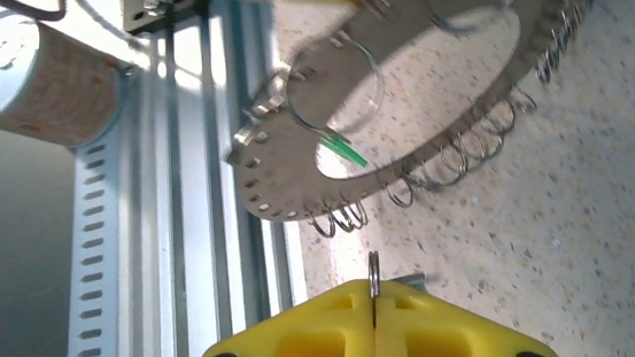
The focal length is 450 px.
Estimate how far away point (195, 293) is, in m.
0.26
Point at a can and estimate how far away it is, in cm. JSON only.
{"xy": [60, 86], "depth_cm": 27.2}
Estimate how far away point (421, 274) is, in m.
0.22
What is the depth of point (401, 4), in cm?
10.0
